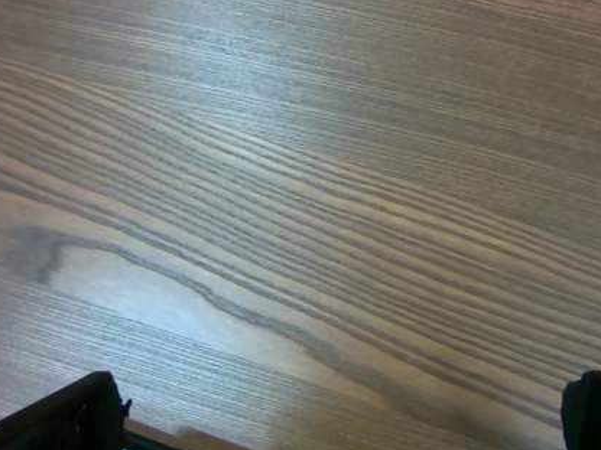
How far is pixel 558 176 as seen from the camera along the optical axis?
27.8 cm

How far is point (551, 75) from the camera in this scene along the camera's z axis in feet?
0.906

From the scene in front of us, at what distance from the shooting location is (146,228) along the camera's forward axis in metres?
0.344

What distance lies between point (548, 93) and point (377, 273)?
157mm

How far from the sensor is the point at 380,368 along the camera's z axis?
1.020ft

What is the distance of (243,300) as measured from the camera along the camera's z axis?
330 mm

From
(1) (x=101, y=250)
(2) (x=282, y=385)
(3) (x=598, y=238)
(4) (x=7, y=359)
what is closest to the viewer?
(3) (x=598, y=238)

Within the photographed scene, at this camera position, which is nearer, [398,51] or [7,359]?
[398,51]

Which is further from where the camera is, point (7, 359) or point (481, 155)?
point (7, 359)

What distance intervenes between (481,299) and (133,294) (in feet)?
0.796

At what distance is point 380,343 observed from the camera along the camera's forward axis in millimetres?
310

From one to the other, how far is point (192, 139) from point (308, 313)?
14.3 centimetres

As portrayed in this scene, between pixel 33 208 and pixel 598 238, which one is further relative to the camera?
pixel 33 208

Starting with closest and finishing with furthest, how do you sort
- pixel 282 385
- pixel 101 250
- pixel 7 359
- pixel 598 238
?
pixel 598 238
pixel 282 385
pixel 101 250
pixel 7 359

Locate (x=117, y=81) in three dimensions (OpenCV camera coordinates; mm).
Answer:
(-126, -100, 342)

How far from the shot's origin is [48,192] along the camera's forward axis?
35.9cm

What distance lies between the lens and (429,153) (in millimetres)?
296

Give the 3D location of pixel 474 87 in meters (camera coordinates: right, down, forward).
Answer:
(0.110, -0.087, 0.287)

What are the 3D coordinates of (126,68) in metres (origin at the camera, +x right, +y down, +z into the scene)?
(-0.119, -0.108, 0.340)

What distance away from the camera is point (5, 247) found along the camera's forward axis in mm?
370

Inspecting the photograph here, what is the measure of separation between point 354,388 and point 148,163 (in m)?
0.211

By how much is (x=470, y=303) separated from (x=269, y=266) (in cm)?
13.6

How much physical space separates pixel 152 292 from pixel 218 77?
15.7 centimetres
